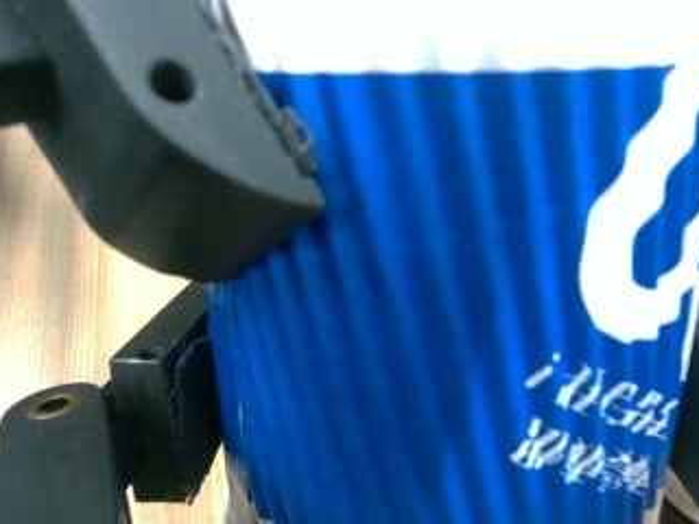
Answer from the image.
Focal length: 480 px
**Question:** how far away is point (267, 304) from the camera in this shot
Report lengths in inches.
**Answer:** 2.1

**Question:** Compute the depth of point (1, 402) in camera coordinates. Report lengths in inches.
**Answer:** 6.7

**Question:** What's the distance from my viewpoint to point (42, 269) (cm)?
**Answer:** 20.5

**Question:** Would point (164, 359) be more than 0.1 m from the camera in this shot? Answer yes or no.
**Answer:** No.

